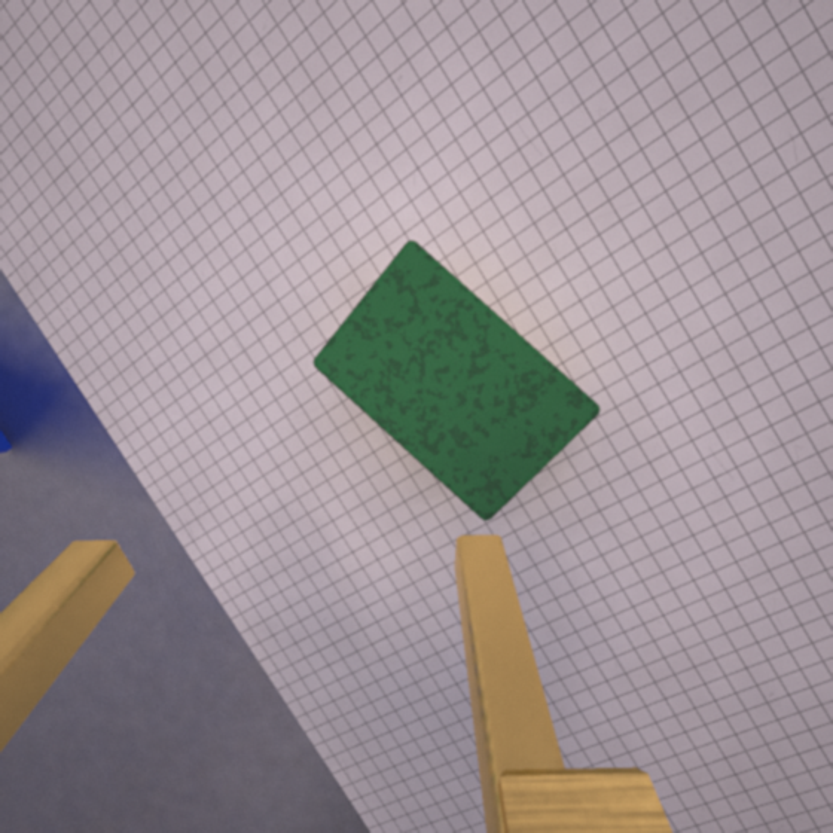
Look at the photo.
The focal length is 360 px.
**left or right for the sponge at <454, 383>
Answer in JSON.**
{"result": "right"}

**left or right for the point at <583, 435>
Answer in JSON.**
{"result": "right"}

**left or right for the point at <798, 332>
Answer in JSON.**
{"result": "right"}

